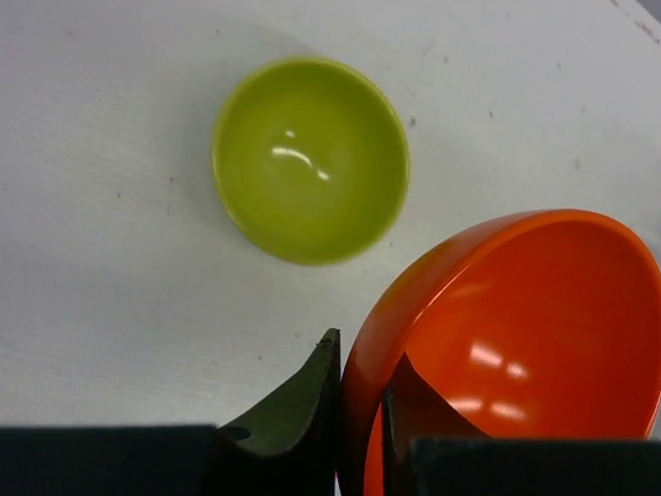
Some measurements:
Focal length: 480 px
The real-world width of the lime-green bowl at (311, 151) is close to 10.8 cm.
